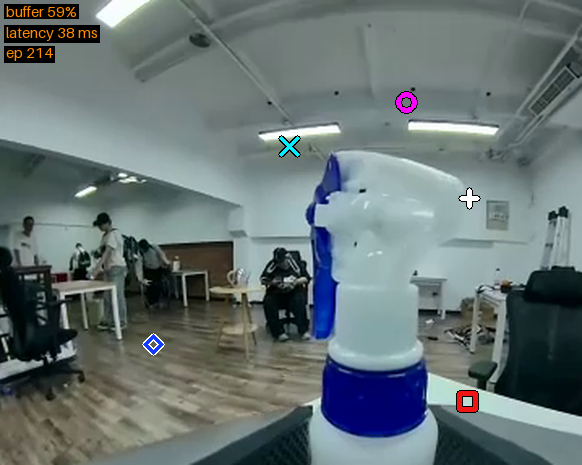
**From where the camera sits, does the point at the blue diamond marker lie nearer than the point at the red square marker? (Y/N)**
N

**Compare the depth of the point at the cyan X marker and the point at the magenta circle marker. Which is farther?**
The point at the cyan X marker

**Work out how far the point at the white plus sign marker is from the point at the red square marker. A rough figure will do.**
About 441 cm

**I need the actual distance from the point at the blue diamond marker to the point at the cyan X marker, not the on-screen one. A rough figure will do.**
About 386 cm

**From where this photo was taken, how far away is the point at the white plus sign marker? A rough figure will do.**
About 359 cm

